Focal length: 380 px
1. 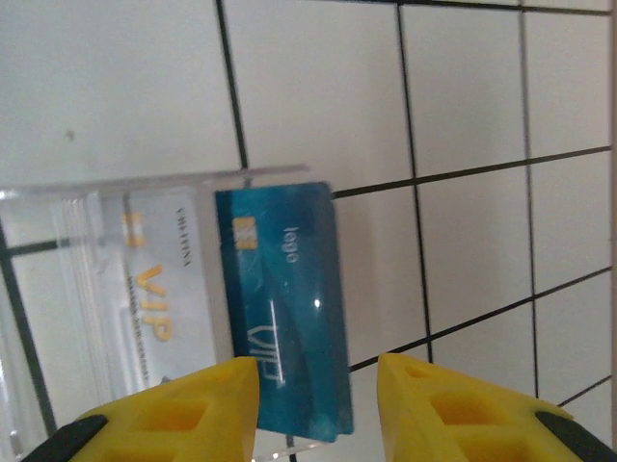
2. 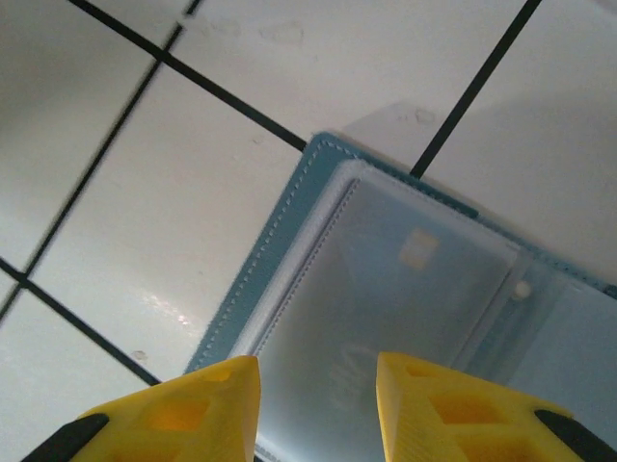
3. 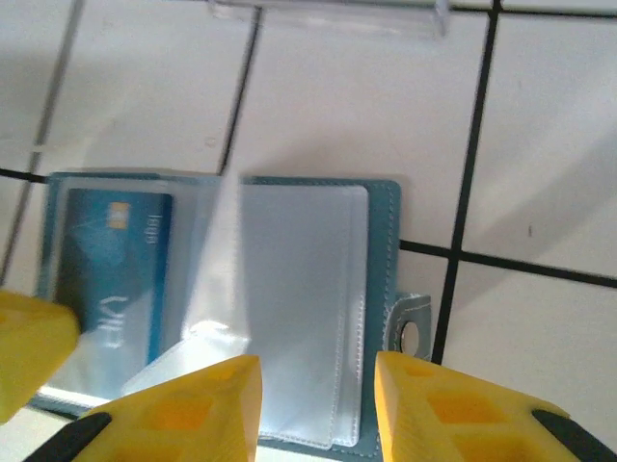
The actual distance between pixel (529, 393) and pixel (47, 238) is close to 20.4 cm.
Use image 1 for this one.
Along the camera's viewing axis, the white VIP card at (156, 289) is 12.6 cm out.
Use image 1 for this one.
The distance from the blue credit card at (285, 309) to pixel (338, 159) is 10.1 cm.
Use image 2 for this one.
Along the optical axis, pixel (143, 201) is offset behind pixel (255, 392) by 4.8 cm.
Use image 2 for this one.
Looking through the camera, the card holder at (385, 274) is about 11.7 cm away.
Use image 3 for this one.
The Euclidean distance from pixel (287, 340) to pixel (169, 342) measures 4.8 cm.
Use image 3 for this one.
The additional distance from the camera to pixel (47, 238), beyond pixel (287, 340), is 2.8 cm.
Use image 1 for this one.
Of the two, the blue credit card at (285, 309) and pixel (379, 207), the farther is pixel (379, 207).
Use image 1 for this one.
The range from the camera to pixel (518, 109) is 25.3 cm.
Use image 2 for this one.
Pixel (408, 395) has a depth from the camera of 6.9 cm.
